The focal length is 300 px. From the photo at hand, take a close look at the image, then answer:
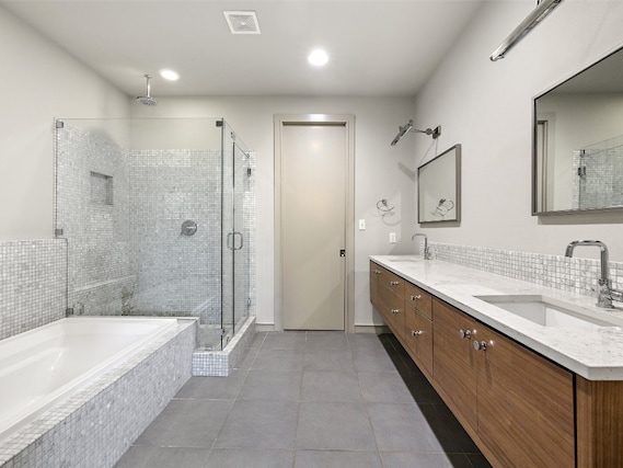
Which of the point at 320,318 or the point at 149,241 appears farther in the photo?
the point at 320,318

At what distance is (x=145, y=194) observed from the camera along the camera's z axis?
2.77 m

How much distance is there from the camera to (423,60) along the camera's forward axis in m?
2.61

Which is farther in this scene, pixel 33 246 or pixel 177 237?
pixel 177 237

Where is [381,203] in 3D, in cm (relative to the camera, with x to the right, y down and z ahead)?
(76, -33, 329)

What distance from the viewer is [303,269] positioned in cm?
334

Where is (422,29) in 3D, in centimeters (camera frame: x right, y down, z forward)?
(80, -148, 220)

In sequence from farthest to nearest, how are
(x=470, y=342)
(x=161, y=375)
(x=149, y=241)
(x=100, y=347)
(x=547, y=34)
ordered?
1. (x=149, y=241)
2. (x=100, y=347)
3. (x=161, y=375)
4. (x=547, y=34)
5. (x=470, y=342)

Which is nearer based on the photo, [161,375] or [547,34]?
[547,34]

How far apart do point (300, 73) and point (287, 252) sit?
1.77 m

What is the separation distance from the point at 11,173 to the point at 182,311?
1.54 m

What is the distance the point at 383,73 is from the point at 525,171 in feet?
5.70

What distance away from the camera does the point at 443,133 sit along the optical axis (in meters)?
2.58

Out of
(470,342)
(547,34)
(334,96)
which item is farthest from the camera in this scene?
(334,96)

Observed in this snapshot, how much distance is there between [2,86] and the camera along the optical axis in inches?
76.6

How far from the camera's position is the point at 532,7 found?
1504mm

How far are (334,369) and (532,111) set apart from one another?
2.10 metres

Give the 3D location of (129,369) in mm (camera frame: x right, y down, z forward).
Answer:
(-926, 693, 1563)

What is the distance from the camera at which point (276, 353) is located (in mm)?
2710

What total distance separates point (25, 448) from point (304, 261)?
8.24 ft

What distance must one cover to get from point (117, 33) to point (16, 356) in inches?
89.7

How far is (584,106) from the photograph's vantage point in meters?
1.23

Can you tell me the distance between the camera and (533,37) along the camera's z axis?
4.96ft
